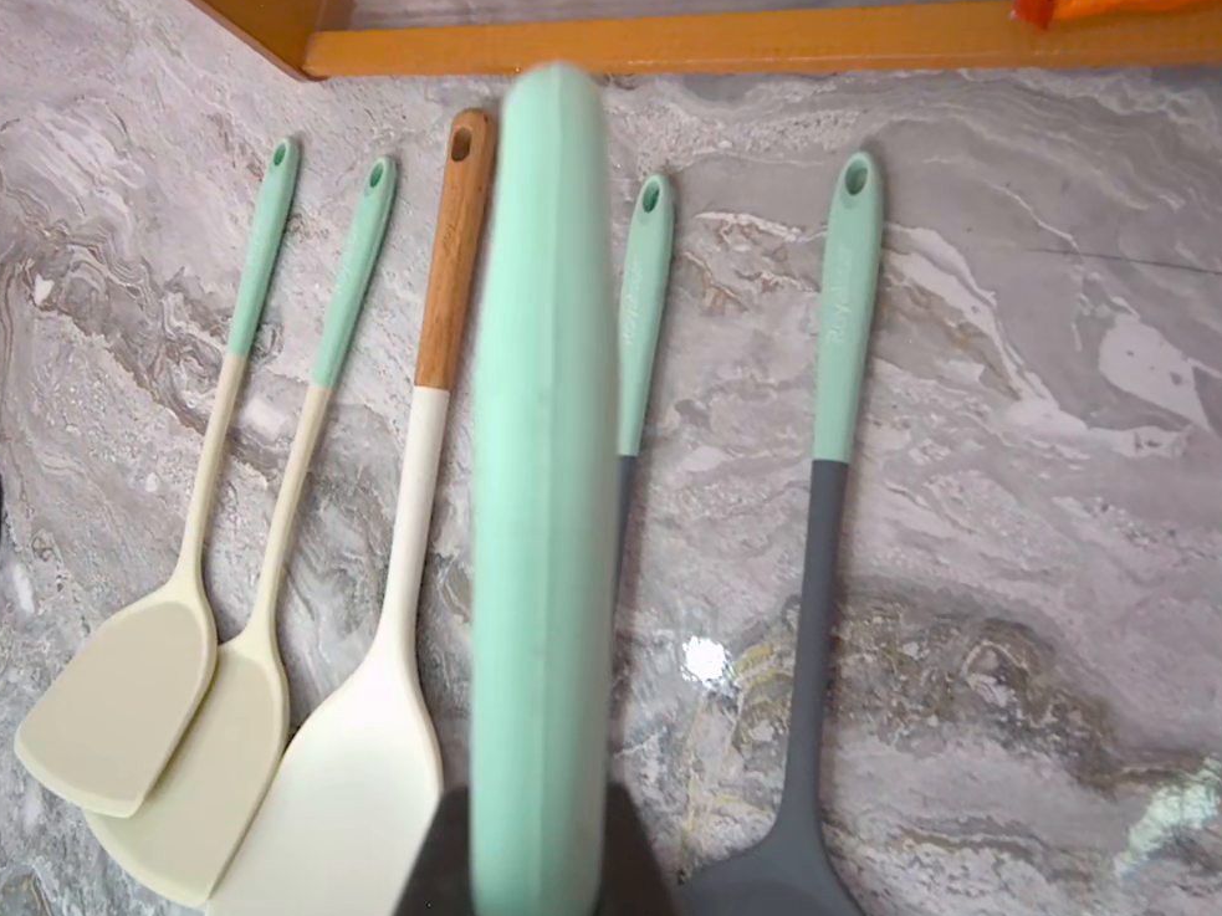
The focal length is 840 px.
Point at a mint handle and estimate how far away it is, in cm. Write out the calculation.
Pixel: (850, 251)
Edges: (830, 460), (862, 151)
Apparent size = √((862 − 830)² + (460 − 151)²) = 311 px
True size ≈ 10.8 cm
Depth = focal length × true size ÷ apparent size = 840 × 10.8 ÷ 311 = 29.2 cm
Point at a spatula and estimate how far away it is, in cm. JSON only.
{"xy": [105, 722], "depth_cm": 39.1}
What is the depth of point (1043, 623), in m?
0.260
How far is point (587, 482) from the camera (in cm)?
6.6
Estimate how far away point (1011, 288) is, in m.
0.283
